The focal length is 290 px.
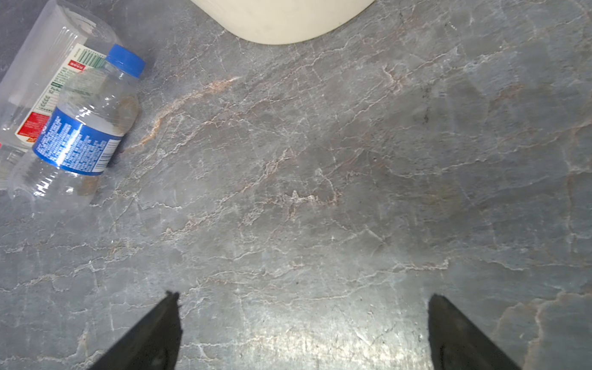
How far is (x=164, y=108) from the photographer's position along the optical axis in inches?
11.18

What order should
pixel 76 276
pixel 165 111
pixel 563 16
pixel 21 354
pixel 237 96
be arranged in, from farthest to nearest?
pixel 21 354 > pixel 76 276 > pixel 165 111 > pixel 237 96 > pixel 563 16

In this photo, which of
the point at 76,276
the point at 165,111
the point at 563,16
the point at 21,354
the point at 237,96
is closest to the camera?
the point at 563,16

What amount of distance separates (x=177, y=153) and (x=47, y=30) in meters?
0.156

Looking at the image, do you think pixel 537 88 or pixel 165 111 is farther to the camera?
pixel 165 111

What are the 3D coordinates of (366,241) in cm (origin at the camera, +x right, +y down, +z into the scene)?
(5.0, 3.5, 20.5)

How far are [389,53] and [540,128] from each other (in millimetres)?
106

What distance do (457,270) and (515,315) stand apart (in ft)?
0.116

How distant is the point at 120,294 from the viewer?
0.287 m

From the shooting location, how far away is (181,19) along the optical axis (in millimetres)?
284

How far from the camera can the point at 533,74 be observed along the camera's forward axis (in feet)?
0.563

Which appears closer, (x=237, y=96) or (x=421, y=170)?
(x=421, y=170)

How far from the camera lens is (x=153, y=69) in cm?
29.4

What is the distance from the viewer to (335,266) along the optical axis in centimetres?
21.3

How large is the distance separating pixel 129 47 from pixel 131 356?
1.087 ft

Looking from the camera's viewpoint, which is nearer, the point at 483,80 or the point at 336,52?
the point at 483,80

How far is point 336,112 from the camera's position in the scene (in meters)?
0.218

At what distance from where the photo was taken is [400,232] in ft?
0.647

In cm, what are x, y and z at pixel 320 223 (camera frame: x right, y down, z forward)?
(1.9, 2.6, 21.8)

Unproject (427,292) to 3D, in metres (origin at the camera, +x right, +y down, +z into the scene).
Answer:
(0.084, 0.063, 0.190)

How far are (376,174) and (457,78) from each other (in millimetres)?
83

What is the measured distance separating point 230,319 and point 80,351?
0.564ft

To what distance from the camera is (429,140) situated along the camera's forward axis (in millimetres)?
193
